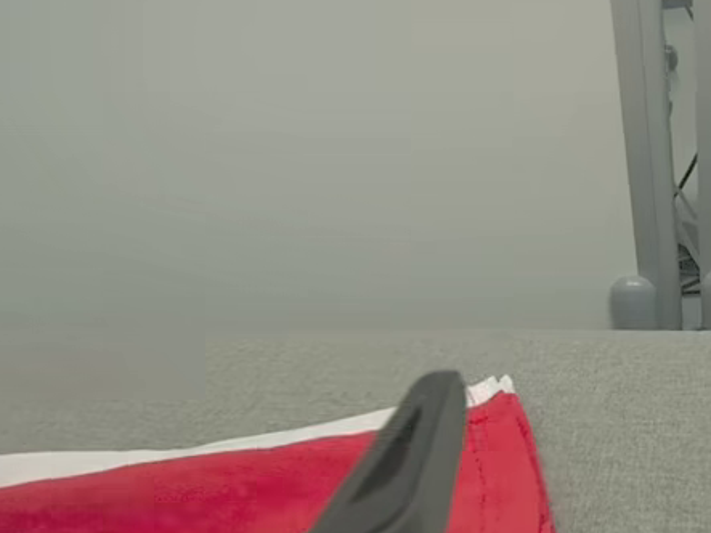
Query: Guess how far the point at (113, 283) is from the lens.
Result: 83.2 centimeters.
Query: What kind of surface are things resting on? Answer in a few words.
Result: A grey, fabric-like surface
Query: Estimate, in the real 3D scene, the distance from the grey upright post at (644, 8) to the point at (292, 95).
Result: 27.9 centimeters.
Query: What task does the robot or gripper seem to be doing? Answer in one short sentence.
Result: It seems to be handling or folding a red and white piece of cloth.
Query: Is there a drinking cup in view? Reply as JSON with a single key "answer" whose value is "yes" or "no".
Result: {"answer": "no"}
